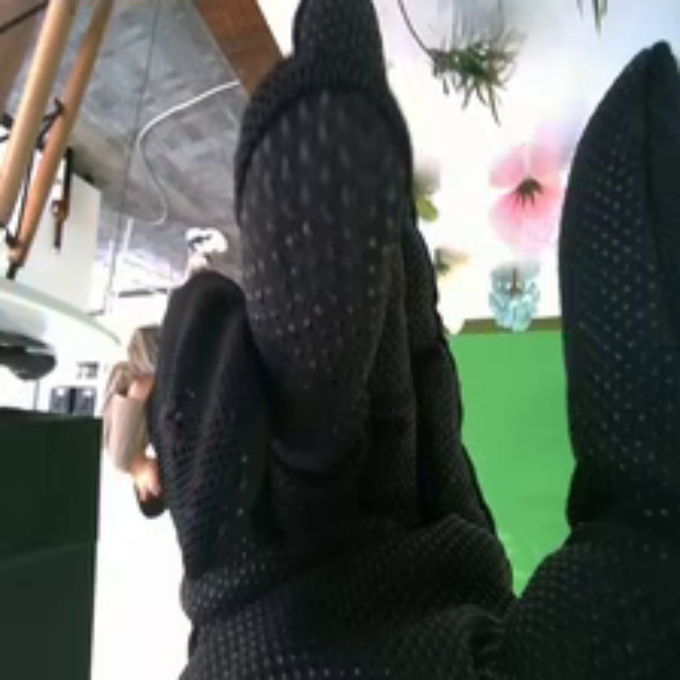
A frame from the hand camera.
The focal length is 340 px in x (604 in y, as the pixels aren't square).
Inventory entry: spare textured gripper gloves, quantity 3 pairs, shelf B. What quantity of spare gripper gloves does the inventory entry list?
3 pairs

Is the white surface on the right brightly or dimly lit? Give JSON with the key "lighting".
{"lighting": "bright"}

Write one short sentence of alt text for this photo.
Black textured glove-like fingers reach into view in a bright room, with artificial-looking flowers on a white surface beyond.

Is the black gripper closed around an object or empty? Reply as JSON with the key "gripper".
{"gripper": "empty"}

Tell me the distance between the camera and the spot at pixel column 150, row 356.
Approximately 2.199 metres.

